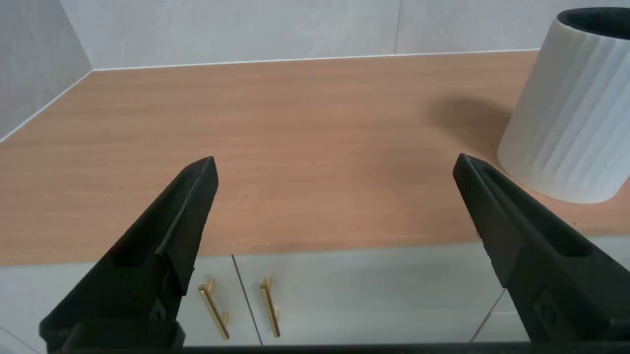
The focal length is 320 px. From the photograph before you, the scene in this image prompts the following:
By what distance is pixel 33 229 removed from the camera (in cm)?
38.3

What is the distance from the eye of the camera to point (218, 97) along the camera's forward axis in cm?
63.4

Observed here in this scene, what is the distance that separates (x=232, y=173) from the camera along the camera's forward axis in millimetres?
450

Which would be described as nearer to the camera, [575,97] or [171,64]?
[575,97]

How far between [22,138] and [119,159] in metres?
0.22

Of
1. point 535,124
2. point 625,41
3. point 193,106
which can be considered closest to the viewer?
point 625,41

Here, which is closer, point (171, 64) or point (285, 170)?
point (285, 170)

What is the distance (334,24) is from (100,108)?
532mm

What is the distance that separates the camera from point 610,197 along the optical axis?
0.37 m

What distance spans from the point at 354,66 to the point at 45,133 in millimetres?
627

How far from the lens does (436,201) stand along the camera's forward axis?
396 mm

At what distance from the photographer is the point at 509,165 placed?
1.357 ft

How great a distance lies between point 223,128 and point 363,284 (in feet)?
1.12

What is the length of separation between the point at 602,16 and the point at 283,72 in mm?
548

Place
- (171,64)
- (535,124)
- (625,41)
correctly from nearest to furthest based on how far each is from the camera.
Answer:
(625,41) < (535,124) < (171,64)

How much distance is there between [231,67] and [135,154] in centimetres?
36.4

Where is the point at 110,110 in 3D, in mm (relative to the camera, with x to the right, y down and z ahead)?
(-398, -133, 609)

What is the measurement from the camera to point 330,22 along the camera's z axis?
0.74 meters

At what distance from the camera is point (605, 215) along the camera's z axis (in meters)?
0.37

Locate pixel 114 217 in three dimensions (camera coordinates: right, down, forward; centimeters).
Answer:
(-25.2, 4.8, 39.4)

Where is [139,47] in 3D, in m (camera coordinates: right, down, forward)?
(-0.426, -0.318, 0.759)

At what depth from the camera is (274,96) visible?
2.068 feet
